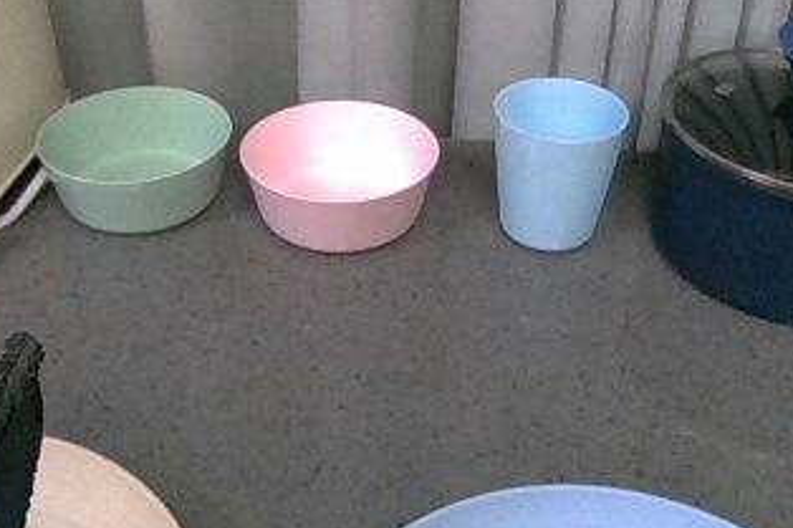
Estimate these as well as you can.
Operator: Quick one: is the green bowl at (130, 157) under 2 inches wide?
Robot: nope
